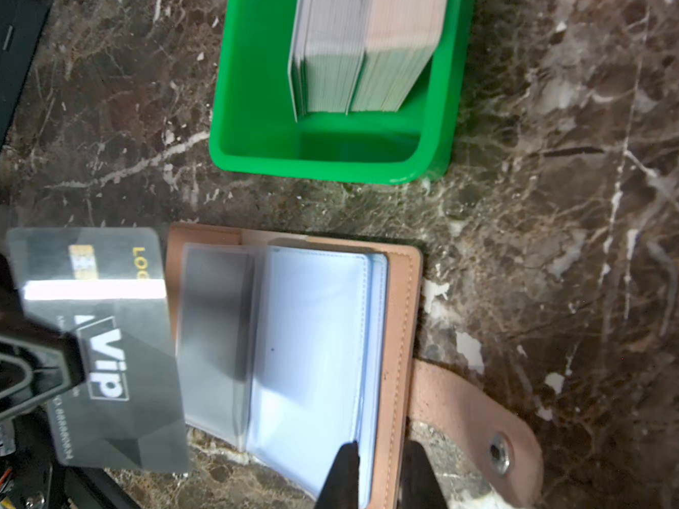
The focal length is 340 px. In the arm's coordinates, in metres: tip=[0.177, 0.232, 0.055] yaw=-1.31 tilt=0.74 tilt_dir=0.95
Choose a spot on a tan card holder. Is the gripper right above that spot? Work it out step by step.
Tan card holder: at (439, 398)
Where the gripper would land: (427, 415)
Offset right in the picture ≈ 0.005 m
Offset up in the picture ≈ 0.007 m
Picture right, in the arm's axes = (cos(yaw), sin(yaw)) = (cos(-1.31), sin(-1.31)) = (0.258, -0.966)
Picture up, in the arm's axes = (-sin(yaw), cos(yaw)) = (0.966, 0.258)
Move = offset right · picture right + offset up · picture up = 0.005 · (0.258, -0.966) + 0.007 · (0.966, 0.258) = (0.008, -0.003) m
Target = tip + move = (0.177, 0.232) + (0.008, -0.003) = (0.185, 0.229) m
Length of the move = √(0.008² + (-0.003)²) = 0.009 m
Lined up (within 0.02 m)? 0.009 < 0.02, so yes
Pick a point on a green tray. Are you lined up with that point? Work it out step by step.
Green tray: at (361, 146)
Where the gripper would land: (427, 415)
Offset right in the picture ≈ -0.027 m
Offset up in the picture ≈ 0.103 m
Picture right, in the arm's axes = (cos(yaw), sin(yaw)) = (cos(-1.31), sin(-1.31)) = (0.258, -0.966)
Picture up, in the arm's axes = (-sin(yaw), cos(yaw)) = (0.966, 0.258)
Move = offset right · picture right + offset up · picture up = -0.027 · (0.258, -0.966) + 0.103 · (0.966, 0.258) = (0.093, 0.053) m
Target = tip + move = (0.177, 0.232) + (0.093, 0.053) = (0.270, 0.285) m
Length of the move = √(0.093² + 0.053²) = 0.107 m
Lined up (within 0.02 m)? 0.107 ≥ 0.02, so no
